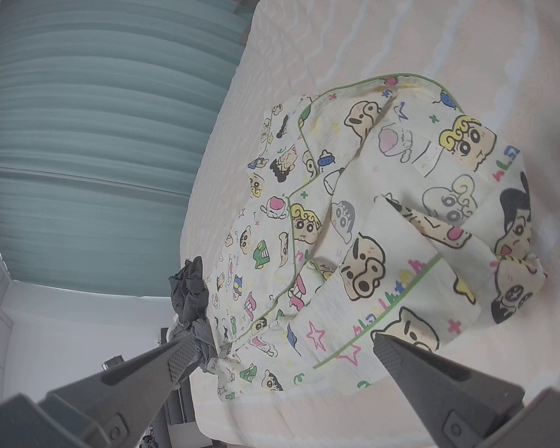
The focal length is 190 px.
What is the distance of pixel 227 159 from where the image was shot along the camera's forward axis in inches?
24.64

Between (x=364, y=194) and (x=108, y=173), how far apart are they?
1894 millimetres

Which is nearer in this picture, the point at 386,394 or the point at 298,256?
the point at 386,394

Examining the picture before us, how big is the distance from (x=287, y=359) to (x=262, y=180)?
285 millimetres

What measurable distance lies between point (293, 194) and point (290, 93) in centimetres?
23.3

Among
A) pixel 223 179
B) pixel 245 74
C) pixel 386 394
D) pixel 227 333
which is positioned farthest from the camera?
pixel 245 74

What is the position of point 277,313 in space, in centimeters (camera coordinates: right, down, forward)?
(-0.4, 12.4, 24.8)

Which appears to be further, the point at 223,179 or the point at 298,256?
the point at 223,179

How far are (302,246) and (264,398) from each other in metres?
0.264

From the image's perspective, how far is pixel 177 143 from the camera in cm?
138.3

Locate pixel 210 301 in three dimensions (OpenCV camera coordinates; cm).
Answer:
(-21.7, 23.8, 54.4)

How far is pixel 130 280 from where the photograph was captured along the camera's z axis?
1918 millimetres

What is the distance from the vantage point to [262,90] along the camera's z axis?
475 millimetres

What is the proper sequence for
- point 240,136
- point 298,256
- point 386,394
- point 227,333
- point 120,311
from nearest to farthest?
point 386,394 → point 298,256 → point 227,333 → point 240,136 → point 120,311

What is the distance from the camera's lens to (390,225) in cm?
11.4

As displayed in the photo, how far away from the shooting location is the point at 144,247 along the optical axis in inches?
69.87

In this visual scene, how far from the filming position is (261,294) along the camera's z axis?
286 millimetres

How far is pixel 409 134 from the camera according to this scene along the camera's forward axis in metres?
0.142

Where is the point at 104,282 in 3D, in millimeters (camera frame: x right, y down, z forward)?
(-2186, 669, 1759)

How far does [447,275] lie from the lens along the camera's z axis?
0.080 m

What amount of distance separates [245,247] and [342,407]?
0.299 m

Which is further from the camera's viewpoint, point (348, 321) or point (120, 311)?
point (120, 311)

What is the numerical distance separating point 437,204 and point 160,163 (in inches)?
69.99
